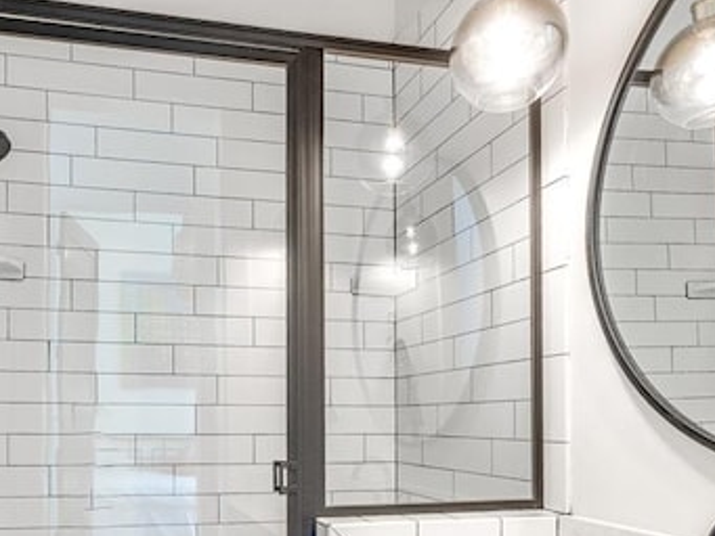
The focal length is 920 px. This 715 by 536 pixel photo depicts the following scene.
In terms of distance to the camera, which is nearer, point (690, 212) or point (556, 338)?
point (690, 212)

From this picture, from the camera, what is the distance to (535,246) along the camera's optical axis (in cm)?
201

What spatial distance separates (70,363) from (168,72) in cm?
64

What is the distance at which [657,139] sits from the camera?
5.38ft

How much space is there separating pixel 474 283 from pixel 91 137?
0.89 metres

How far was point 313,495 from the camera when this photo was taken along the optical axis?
1853mm

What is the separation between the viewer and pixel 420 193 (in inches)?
83.0

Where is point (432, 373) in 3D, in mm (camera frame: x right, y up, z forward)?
(169, -237, 2034)

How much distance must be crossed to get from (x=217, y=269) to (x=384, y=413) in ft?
1.55

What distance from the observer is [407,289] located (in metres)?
2.05

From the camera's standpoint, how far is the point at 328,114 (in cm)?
201

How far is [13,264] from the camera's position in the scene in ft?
6.39

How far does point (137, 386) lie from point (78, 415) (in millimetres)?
138

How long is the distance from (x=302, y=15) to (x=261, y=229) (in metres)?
1.17

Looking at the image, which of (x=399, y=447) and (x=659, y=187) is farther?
(x=399, y=447)

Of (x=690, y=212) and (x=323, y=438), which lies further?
(x=323, y=438)

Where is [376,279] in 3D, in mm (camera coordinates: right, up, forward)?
(42, -27, 2011)

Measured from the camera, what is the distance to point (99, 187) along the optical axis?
1976 millimetres

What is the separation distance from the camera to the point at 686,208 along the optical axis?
1.56 metres

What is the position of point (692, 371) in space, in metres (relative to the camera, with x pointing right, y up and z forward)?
(0.56, -0.17, 1.50)

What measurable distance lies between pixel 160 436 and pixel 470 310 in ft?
2.41
